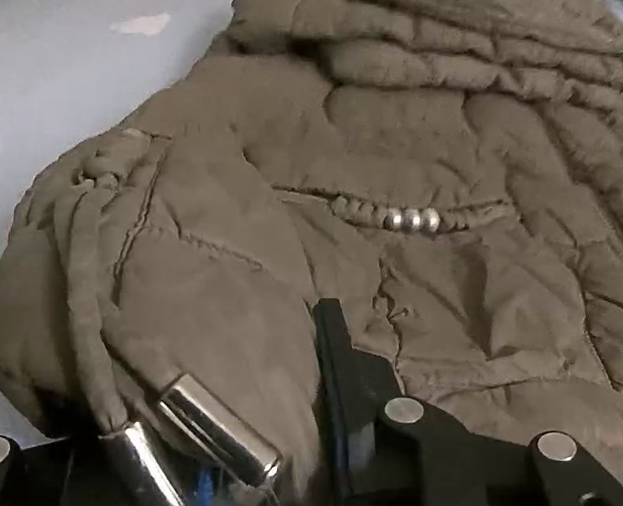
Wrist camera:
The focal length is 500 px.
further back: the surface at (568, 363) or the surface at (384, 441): surface at (568, 363)
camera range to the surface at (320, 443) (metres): 0.084
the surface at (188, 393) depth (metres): 0.076
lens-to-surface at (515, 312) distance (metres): 0.189
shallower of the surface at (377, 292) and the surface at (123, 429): surface at (123, 429)
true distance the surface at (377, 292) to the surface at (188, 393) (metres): 0.138
